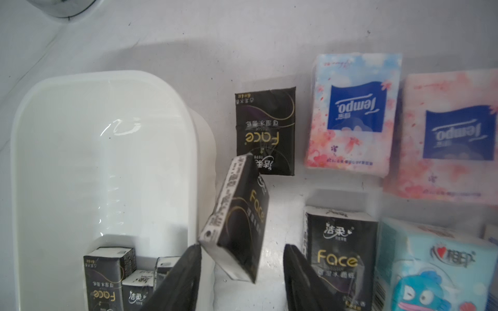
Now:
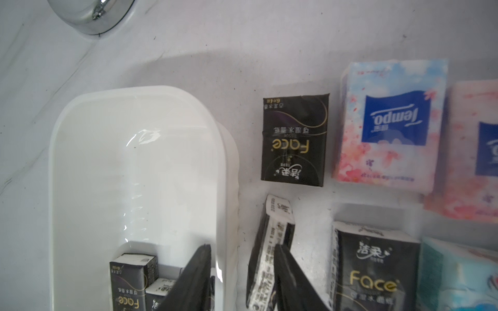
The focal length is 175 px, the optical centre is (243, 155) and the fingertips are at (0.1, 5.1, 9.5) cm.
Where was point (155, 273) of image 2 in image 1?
[132, 265]
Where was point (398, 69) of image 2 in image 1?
[360, 61]
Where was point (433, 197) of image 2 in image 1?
[390, 180]
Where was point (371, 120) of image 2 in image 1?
[335, 109]
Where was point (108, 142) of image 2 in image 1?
[79, 131]
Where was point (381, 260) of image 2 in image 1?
[344, 238]
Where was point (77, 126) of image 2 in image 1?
[43, 112]
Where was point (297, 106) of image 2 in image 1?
[266, 100]
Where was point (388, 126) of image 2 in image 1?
[350, 114]
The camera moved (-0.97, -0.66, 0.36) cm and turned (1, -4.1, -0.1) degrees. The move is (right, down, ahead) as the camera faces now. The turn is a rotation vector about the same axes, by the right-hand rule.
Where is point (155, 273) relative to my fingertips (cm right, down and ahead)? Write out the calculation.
Same point in image 1: (132, 265)
Lens distortion: small, but non-square pixels can throw off triangulation
Depth ≈ 18.4 cm
Right of the camera ≈ -9.3 cm
Down from the camera ≈ 11.6 cm
Offset = (right, down, depth) - fingertips = (-9.3, 11.6, 18.4) - (0.1, 5.1, 9.5) = (-9.4, 6.5, 8.9) cm
Between the fingers? no
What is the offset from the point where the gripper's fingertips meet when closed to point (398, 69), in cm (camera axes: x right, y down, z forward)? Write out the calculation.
Same point in image 1: (360, 61)
Lens distortion: small
Corrected for the turn = (360, 61) rotated by (-1, 4.1, 0.1) degrees = (378, 60)
Shift in x = 378 - 398 = -20 px
Pixels from centre = 378 - 243 = 135 px
Depth = (focal length × move right - pixels from centre × move ahead) / shift = (175 × (-0.97) - 135 × 0.36) / (-20) = (-169.75 - 48.6) / (-20) = -218.35 / (-20) = 10.9 cm
Right of the camera ≈ 9.7 cm
Down from the camera ≈ -5.1 cm
Offset = (right, down, depth) - fingertips = (9.7, -5.1, 10.9) - (0.1, 5.1, 9.5) = (9.6, -10.2, 1.4) cm
Between the fingers? no
